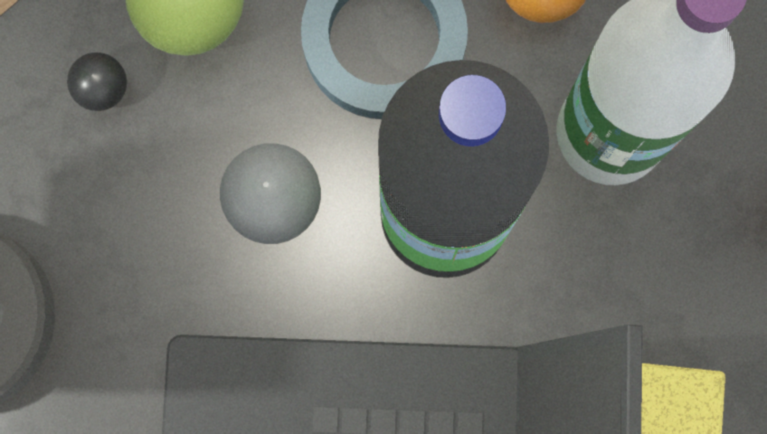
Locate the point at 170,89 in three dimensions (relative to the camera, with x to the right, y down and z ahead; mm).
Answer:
(-147, -89, 945)

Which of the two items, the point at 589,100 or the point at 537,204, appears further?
the point at 537,204

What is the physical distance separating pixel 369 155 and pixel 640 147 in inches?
8.10

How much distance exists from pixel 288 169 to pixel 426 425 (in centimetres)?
19.1

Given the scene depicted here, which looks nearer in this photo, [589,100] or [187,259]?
[589,100]

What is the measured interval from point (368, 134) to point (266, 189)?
0.105m

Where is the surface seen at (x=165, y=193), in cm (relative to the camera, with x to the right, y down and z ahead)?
(-14.9, -1.6, 93.4)

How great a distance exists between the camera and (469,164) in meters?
0.653

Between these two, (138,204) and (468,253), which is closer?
(468,253)

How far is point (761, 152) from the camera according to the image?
3.073ft

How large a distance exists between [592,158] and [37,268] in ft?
1.218

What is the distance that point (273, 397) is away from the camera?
0.900 meters

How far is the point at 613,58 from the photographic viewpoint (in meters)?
0.741

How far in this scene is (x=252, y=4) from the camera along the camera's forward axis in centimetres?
95.4

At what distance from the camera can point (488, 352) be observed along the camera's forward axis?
0.904 meters

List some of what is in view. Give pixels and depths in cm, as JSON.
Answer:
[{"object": "ball", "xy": [97, 81], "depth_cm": 90.6}]

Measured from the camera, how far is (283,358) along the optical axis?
0.904m

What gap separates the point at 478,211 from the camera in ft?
2.244
